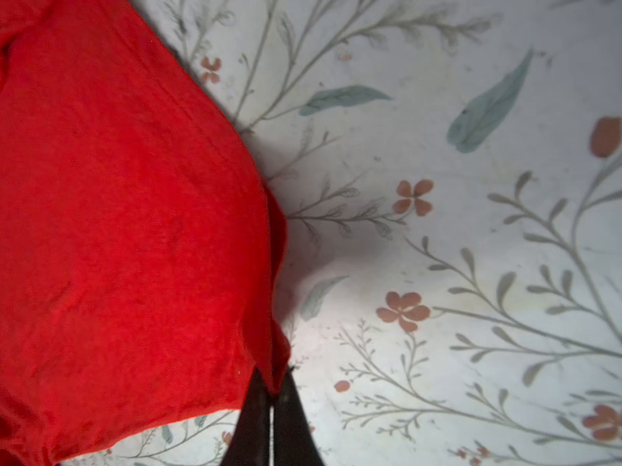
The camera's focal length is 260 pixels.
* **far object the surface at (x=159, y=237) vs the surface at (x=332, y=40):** the surface at (x=159, y=237)
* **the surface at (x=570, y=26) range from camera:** 9 centimetres
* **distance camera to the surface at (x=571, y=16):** 9 centimetres
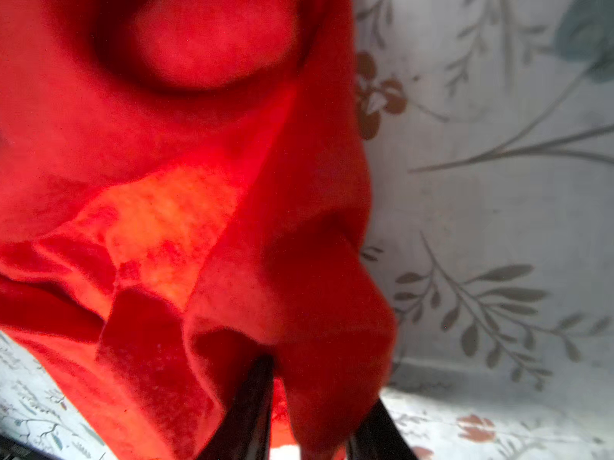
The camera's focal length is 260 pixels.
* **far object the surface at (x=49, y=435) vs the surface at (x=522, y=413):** the surface at (x=49, y=435)
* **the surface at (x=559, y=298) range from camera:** 6 centimetres
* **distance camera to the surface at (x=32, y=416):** 28 centimetres
